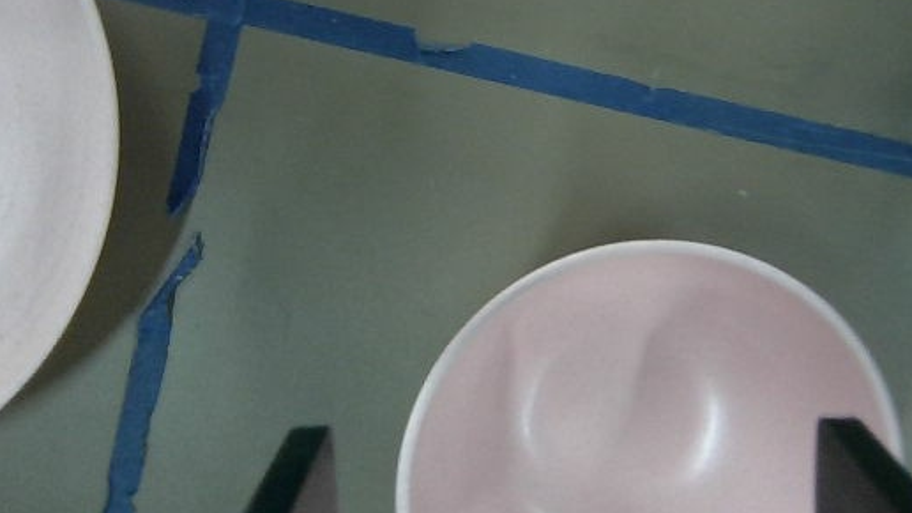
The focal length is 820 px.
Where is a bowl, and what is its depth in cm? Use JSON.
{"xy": [617, 420], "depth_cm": 24.8}
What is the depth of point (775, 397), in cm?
23.3
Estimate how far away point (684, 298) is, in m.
0.237
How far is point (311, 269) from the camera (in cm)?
24.3
